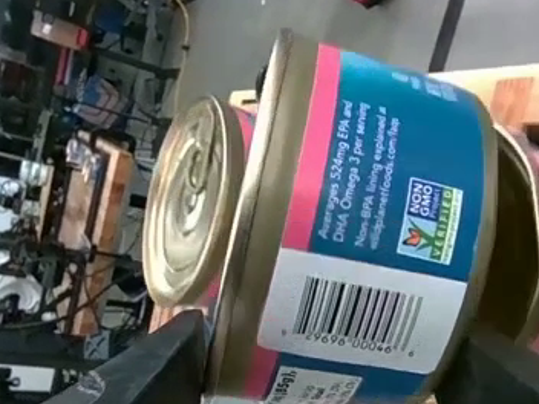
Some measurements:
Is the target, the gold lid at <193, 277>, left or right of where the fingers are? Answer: left
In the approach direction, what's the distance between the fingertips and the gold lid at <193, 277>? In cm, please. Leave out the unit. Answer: 7
